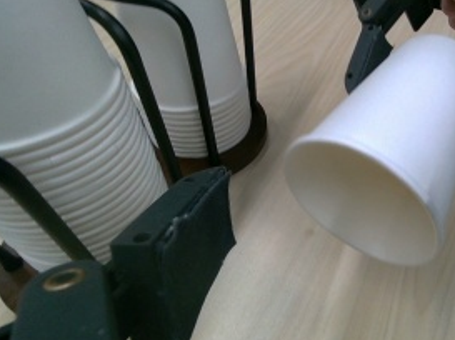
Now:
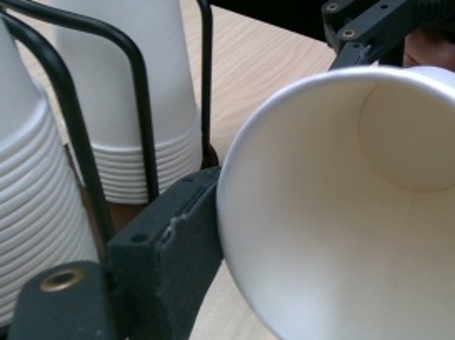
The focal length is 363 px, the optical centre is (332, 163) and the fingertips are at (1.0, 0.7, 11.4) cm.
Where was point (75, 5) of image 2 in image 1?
out of view
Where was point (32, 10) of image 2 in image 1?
out of view
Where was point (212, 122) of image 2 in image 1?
[257, 81]
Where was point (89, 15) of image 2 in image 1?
out of view
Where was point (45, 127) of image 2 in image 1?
[122, 92]
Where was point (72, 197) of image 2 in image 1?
[148, 151]
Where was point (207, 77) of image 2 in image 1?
[249, 39]
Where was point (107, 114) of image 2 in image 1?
[168, 78]
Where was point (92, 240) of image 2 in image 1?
[167, 188]
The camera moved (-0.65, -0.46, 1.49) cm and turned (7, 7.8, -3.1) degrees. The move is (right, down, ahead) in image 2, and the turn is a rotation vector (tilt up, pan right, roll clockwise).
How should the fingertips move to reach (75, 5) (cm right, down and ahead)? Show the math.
Same point in image 1: out of view, so can't triangulate
Depth ≈ 15.6 cm
Right of the camera ≈ -11.2 cm
Down from the camera ≈ -6.9 cm
Offset = (right, down, depth) - fingertips = (-11.2, -6.9, 15.6) - (1.0, 0.7, 11.4) = (-12.2, -7.6, 4.2) cm
Is that point where the fingertips would close? no
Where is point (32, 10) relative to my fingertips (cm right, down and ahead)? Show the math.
Same point in image 1: out of view, so can't triangulate
Depth ≈ 14.3 cm
Right of the camera = (x - centre x) * depth / focal length = (32 - 332) * 14.3 / 363 = -11.8 cm
Down from the camera = (y - centre y) * depth / focal length = (10 - 163) * 14.3 / 363 = -6.0 cm
Offset = (right, down, depth) - fingertips = (-11.8, -6.0, 14.3) - (1.0, 0.7, 11.4) = (-12.8, -6.7, 2.9) cm
Is that point where the fingertips would close? no
